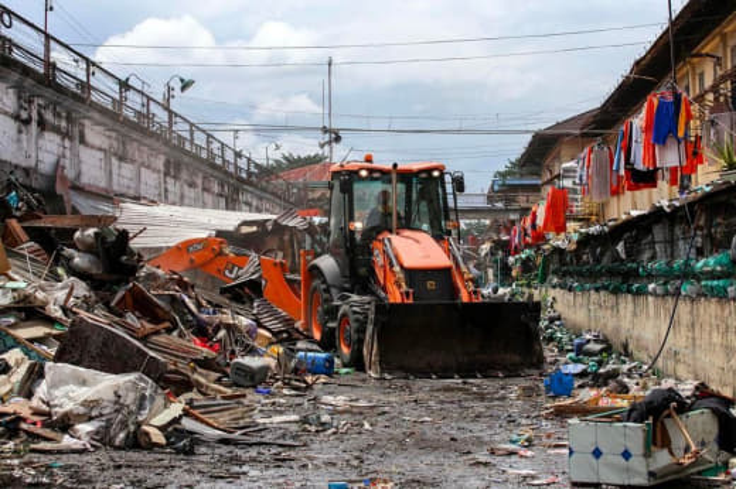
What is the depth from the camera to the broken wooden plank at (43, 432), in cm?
645.3
